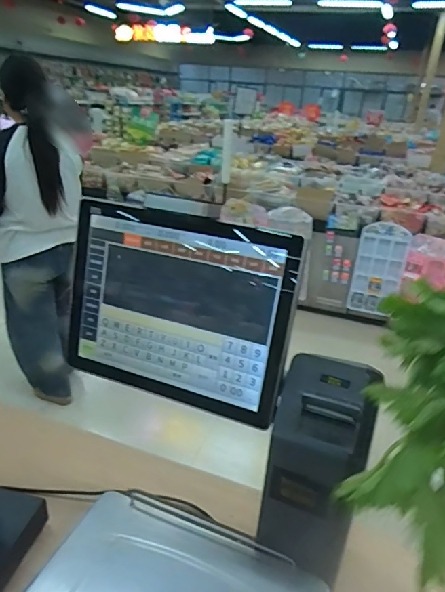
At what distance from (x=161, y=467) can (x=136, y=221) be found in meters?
0.523

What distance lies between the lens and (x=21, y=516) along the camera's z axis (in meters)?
0.712

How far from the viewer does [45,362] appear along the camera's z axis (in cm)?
211.3

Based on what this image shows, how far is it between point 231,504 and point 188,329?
1.324ft

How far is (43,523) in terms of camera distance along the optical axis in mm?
738

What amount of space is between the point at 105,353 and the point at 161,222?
22.8 centimetres

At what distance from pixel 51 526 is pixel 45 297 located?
1380 millimetres

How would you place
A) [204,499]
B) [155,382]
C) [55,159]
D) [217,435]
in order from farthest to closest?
[217,435]
[55,159]
[204,499]
[155,382]

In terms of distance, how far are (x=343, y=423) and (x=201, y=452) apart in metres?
1.552

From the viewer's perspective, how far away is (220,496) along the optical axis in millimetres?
835

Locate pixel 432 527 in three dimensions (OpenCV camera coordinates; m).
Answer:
(0.169, 0.187, 0.349)

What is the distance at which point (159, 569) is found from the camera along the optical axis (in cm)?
60.2

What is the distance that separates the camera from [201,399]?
0.641 metres

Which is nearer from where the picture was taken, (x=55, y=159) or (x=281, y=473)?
(x=281, y=473)

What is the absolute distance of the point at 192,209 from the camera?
0.570 meters

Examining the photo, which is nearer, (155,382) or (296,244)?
(296,244)

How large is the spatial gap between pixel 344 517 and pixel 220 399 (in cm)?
22.1

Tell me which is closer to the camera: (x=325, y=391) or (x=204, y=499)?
(x=325, y=391)

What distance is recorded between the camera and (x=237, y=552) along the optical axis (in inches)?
25.02

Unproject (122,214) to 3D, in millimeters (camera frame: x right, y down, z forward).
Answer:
(-148, -121, 642)

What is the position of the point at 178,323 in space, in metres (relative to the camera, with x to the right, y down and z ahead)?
(-0.064, 0.040, 0.638)

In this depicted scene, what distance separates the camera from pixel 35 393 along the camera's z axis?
2.147 metres

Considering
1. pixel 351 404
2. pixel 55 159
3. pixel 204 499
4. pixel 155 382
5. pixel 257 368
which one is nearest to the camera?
pixel 351 404
